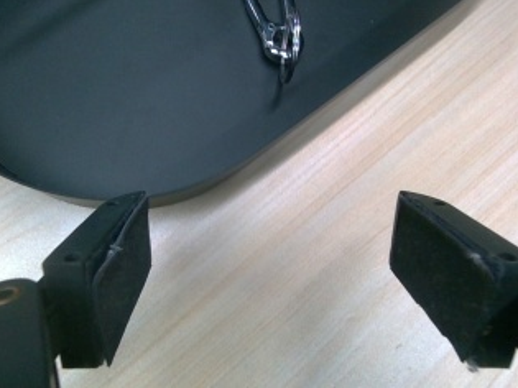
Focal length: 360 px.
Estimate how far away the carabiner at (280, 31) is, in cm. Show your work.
Physical size ~ 2.1 cm
Edges: (260, 40), (300, 24)
Apparent size = sqrt((300 - 260)**2 + (40 - 24)**2) = 43 px
Distance = focal length * physical size / apparent size = 360 * 2.1 / 43 = 17.6 cm
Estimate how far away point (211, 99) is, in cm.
15.9
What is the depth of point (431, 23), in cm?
17.9
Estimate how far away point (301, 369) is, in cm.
14.4
